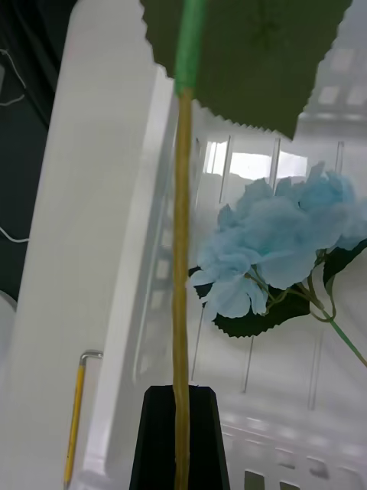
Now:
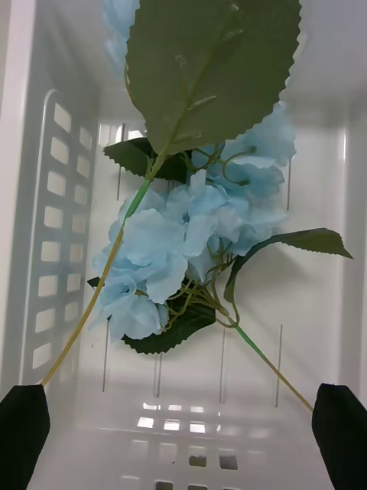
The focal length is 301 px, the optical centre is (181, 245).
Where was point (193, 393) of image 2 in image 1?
[282, 395]
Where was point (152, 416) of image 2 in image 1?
[237, 413]
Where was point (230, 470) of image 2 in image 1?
[321, 478]
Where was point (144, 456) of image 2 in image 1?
[231, 448]
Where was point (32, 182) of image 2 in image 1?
[163, 176]
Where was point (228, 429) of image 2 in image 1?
[318, 439]
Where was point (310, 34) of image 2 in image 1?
out of view
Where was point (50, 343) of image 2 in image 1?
[157, 321]
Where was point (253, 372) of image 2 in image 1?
[347, 382]
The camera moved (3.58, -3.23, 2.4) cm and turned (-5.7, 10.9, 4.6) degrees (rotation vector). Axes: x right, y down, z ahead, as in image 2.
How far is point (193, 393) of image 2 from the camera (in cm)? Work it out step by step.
Match in image 1: (282, 395)
Lens distortion: small
Corrected for the turn = (282, 395) rotated by (5.7, -10.9, -4.6) degrees = (228, 348)
Parallax in y = 348 - 393 = -45 px
Pixels from centre = 348 - 245 = 103 px
Depth = (focal length * move down - pixels from centre * move ahead) / parallax = (301 * (-3.23) - 103 * 2.4) / (-45) = (-972.23 - 247.2) / (-45) = -1219.43 / (-45) = 27.1 cm
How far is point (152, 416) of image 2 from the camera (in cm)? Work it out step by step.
Match in image 1: (237, 413)
Lens distortion: small
Corrected for the turn = (237, 413) rotated by (5.7, -10.9, -4.6) degrees = (189, 370)
Parallax in y = 370 - 416 = -46 px
Pixels from centre = 370 - 245 = 125 px
Depth = (focal length * move down - pixels from centre * move ahead) / parallax = (301 * (-3.23) - 125 * 2.4) / (-46) = (-972.23 - 300) / (-46) = -1272.23 / (-46) = 27.7 cm
